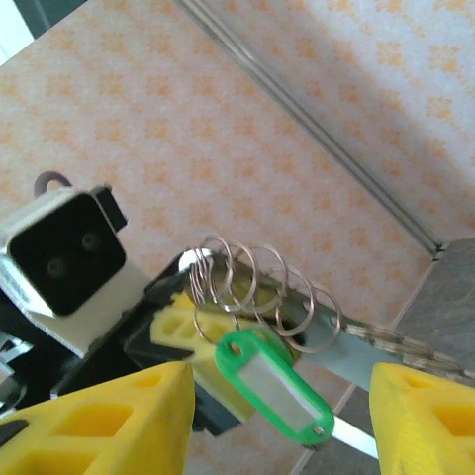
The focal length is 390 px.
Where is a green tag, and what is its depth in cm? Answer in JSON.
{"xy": [252, 358], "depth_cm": 12.9}
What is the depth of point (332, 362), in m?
0.13
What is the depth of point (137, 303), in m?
0.19
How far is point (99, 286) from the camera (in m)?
0.17
